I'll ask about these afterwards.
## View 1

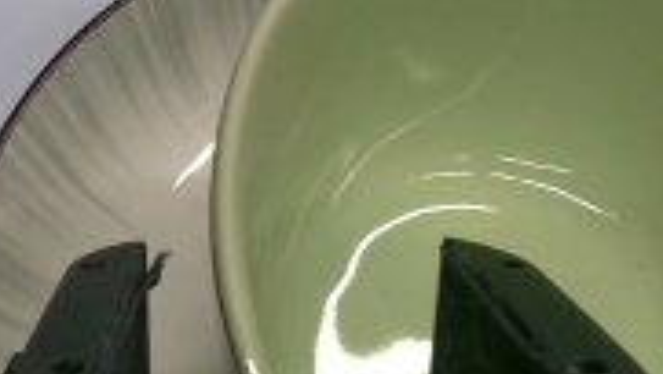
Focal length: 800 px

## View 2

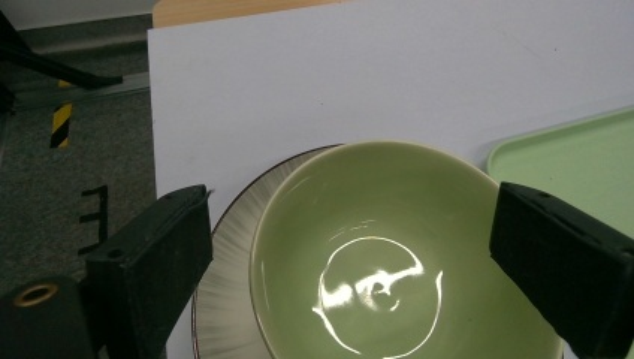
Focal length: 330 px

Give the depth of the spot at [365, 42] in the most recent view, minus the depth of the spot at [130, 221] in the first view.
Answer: 17.3 centimeters
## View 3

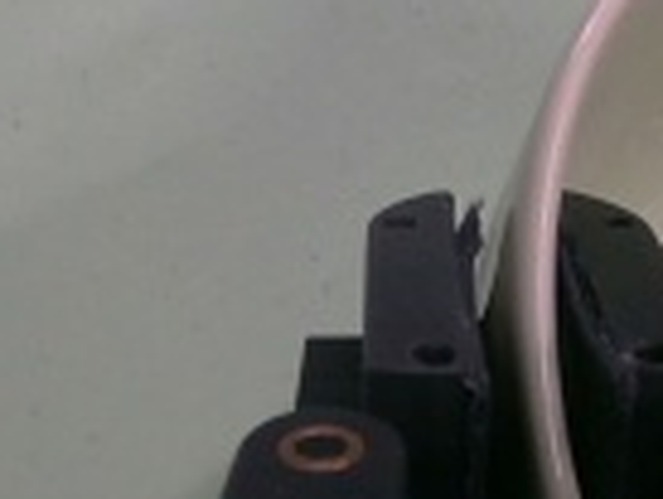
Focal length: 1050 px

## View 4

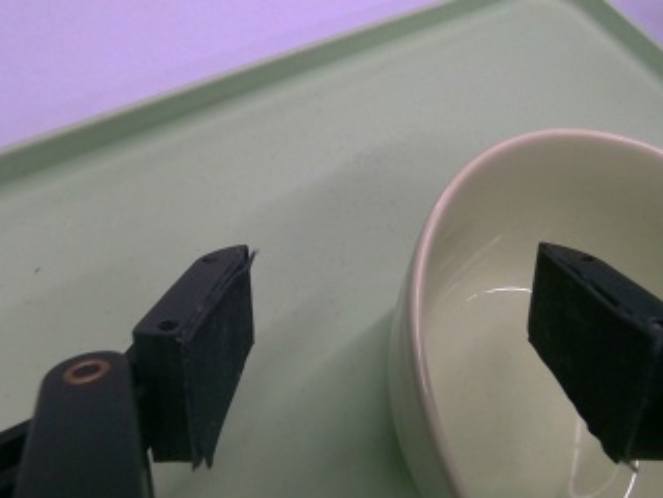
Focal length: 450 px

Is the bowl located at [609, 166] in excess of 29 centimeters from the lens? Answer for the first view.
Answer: No
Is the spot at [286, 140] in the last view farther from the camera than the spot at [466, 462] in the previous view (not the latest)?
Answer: Yes
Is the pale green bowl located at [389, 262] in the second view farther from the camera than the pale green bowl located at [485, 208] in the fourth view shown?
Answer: Yes
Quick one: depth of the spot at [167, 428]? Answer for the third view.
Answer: Approximately 12.9 centimeters
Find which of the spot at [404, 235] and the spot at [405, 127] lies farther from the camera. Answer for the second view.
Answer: The spot at [405, 127]
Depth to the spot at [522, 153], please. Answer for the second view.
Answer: Approximately 25.1 centimeters
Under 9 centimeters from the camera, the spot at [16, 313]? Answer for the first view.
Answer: No
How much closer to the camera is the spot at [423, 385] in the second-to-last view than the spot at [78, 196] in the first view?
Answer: 6.5 centimeters
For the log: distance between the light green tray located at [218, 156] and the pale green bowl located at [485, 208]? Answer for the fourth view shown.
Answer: Approximately 9.6 centimeters
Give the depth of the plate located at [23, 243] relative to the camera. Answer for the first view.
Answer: Approximately 12.7 centimeters
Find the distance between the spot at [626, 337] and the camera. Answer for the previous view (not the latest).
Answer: Approximately 7.5 centimeters
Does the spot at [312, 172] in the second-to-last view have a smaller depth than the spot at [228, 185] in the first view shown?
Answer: No
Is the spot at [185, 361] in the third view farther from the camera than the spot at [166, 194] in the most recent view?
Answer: No
